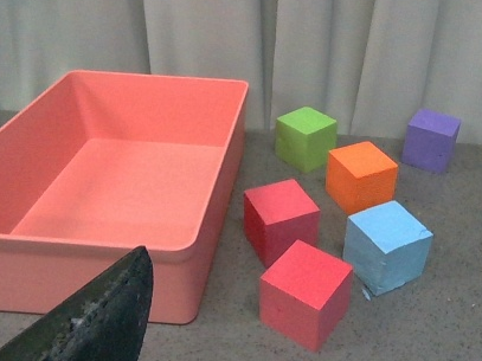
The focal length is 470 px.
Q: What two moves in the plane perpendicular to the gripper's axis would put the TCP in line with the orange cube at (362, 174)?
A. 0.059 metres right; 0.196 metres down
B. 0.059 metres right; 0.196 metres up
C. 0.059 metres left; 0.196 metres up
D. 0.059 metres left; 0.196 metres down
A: A.
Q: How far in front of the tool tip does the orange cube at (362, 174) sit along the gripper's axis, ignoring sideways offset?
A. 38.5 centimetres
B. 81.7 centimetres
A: A.
